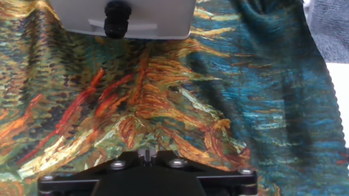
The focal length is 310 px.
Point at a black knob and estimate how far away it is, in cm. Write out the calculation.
Location: (117, 17)
Endpoints: (105, 18), (128, 19)
Span in the image = sqrt((128 - 105)**2 + (19 - 18)**2) = 23 px
Actual span ~ 2.4 cm
Depth = focal length * actual span / span in the image = 310 * 2.4 / 23 = 32.3 cm
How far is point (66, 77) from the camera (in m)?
0.380
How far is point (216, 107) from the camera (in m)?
0.370
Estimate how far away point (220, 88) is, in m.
0.378
